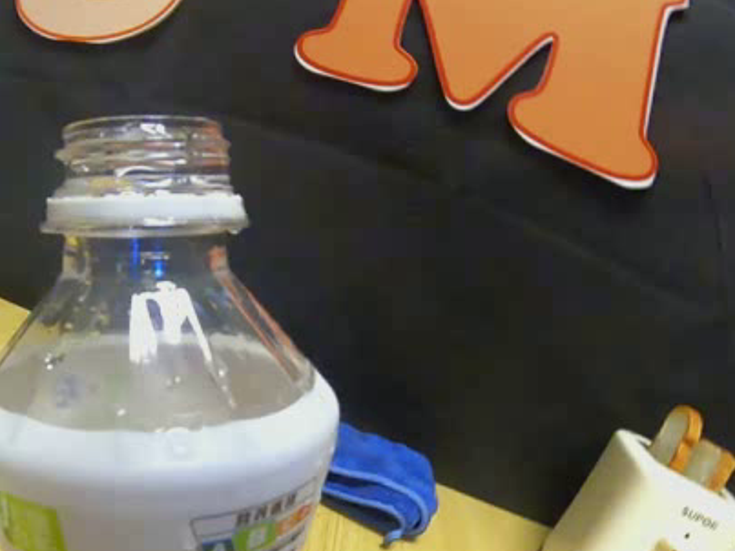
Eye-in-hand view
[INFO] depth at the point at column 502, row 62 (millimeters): 552
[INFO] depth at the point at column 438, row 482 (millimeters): 603
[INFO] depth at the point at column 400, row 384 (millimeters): 592
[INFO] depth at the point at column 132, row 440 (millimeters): 62
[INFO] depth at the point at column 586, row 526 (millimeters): 437
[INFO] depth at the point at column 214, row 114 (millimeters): 587
